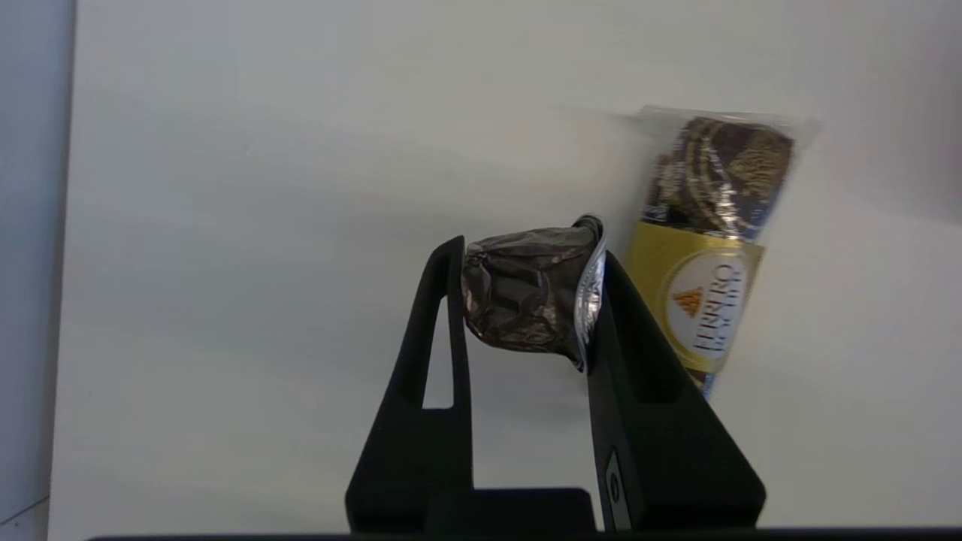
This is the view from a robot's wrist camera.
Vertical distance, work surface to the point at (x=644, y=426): 12.0 centimetres.
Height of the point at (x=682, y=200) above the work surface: 2.6 centimetres.
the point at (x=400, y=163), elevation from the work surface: 0.0 centimetres.
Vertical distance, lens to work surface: 19.1 centimetres.
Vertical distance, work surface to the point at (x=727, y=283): 3.3 centimetres.
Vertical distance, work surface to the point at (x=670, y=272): 2.9 centimetres.
